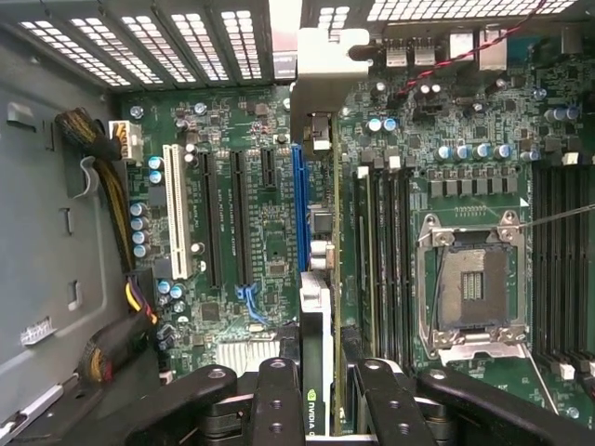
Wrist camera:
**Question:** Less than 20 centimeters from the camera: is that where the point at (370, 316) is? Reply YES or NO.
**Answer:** NO

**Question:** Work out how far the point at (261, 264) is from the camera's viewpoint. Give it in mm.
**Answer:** 250 millimeters

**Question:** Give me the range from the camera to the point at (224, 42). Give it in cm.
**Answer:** 17.4 centimeters

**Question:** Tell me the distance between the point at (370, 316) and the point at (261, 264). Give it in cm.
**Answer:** 8.2 centimeters

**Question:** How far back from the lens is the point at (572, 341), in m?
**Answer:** 0.259 meters

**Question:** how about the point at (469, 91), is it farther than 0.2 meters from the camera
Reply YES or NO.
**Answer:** YES

